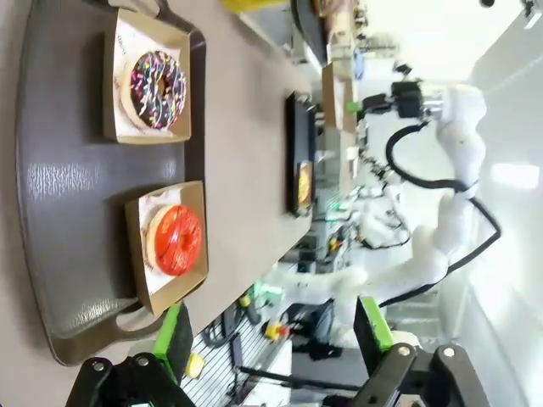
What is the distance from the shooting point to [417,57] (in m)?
3.872

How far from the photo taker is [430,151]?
14.559ft

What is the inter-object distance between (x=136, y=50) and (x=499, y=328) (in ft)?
11.052

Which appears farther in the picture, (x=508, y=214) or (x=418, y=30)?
(x=418, y=30)

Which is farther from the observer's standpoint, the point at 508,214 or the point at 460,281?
the point at 460,281

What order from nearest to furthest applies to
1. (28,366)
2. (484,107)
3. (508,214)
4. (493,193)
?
(28,366) < (484,107) < (508,214) < (493,193)

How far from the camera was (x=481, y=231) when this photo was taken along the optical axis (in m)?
3.113

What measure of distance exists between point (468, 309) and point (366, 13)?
4439 millimetres

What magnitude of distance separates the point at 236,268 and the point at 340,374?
9.675 ft

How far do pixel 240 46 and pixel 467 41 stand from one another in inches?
177.60

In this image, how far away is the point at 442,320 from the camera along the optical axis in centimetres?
398.6

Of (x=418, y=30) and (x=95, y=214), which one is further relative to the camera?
(x=418, y=30)

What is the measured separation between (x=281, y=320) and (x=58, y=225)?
3.607 ft

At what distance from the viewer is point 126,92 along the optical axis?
11.14 inches

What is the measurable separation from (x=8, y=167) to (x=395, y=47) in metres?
4.925

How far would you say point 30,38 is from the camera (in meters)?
0.183

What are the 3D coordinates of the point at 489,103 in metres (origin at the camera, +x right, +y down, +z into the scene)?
(2.579, -1.221, 2.831)

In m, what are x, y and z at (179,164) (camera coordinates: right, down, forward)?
(-0.131, -0.062, 0.423)

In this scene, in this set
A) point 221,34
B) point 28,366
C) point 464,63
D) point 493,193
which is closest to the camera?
point 28,366

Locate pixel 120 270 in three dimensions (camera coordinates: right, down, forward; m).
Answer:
(-0.176, 0.074, 0.324)

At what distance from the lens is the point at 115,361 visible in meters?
0.306

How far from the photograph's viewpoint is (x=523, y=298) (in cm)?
192.9

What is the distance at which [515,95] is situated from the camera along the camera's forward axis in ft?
7.208
